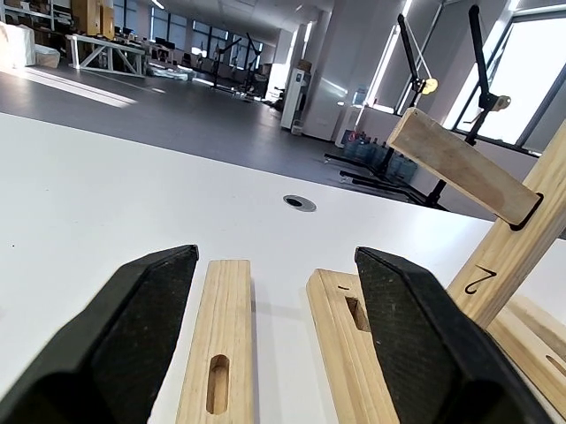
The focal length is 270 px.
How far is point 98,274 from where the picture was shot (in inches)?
7.86

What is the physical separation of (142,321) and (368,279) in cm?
6.6

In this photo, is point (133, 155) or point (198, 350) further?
point (133, 155)

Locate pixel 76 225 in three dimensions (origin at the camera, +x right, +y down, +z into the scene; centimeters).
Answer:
(-18.2, -0.5, 23.8)

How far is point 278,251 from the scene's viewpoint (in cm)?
29.1

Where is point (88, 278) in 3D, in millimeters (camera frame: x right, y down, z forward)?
(-140, 34, 194)

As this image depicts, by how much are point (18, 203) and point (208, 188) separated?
0.193 m

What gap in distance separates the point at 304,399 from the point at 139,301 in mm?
141

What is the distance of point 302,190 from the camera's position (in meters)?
0.473

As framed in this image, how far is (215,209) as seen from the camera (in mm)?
330

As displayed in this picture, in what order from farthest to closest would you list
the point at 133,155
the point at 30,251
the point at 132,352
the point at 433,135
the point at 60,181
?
1. the point at 133,155
2. the point at 60,181
3. the point at 30,251
4. the point at 433,135
5. the point at 132,352

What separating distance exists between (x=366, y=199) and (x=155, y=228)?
1.323ft

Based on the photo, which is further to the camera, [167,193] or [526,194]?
[167,193]

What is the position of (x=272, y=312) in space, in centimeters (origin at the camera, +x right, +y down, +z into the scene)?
(-0.8, 6.4, 21.3)

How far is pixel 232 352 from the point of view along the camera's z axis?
0.155 metres

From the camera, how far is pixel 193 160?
44.7 cm

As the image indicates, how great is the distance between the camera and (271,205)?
15.20 inches

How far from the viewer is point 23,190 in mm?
260

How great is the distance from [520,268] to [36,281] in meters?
0.323

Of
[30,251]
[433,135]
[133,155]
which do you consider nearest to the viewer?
[433,135]

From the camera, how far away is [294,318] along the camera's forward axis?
0.214m

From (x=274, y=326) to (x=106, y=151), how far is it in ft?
1.166

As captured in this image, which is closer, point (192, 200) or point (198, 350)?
point (198, 350)
